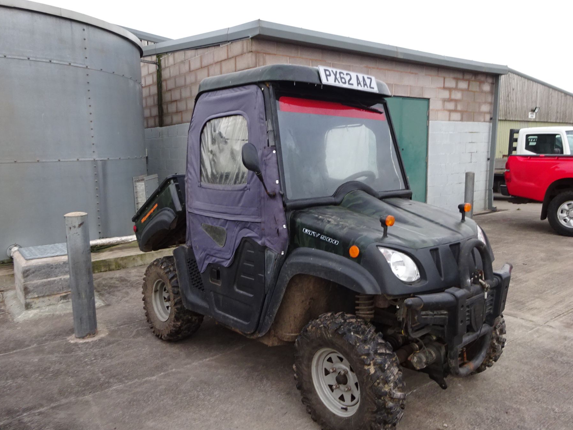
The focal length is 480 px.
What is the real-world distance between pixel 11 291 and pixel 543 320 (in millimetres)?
6347

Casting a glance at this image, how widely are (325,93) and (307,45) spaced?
16.2 ft

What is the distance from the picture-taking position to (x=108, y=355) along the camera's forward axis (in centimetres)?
436

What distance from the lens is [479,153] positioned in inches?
490

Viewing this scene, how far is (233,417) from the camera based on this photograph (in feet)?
10.8

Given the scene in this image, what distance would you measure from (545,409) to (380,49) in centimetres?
740

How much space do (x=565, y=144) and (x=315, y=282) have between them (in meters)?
8.33

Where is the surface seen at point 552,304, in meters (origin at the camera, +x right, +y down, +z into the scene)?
(2.95, 1.00, 5.41)

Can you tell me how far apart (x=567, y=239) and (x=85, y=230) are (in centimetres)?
835

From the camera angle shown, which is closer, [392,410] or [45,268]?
[392,410]

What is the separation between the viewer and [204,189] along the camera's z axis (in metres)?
3.94

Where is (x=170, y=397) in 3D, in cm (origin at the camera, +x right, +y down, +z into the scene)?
(-86, 135, 358)

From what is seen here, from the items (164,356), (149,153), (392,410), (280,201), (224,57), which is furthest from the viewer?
(149,153)

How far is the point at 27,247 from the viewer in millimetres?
6803

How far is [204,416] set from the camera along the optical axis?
10.8ft

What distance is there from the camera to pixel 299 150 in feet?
11.3

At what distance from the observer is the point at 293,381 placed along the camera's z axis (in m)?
3.78

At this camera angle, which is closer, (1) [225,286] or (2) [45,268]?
(1) [225,286]

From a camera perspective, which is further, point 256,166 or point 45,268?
point 45,268

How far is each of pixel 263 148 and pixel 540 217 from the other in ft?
33.3

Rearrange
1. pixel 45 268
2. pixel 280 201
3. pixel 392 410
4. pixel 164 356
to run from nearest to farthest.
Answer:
pixel 392 410 → pixel 280 201 → pixel 164 356 → pixel 45 268

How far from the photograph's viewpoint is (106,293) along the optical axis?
6.23 meters

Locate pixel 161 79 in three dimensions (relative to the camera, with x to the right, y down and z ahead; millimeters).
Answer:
(-2530, -2747, 9747)
